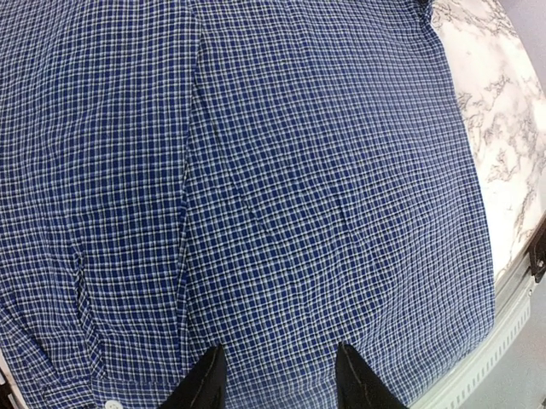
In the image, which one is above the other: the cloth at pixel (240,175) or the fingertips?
In the image, the cloth at pixel (240,175) is above the fingertips.

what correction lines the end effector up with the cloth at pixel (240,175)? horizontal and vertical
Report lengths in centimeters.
I'd say 2.5 cm to the left and 3.2 cm up.

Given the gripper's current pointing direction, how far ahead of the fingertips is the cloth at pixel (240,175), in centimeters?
I'd say 11.0 cm.

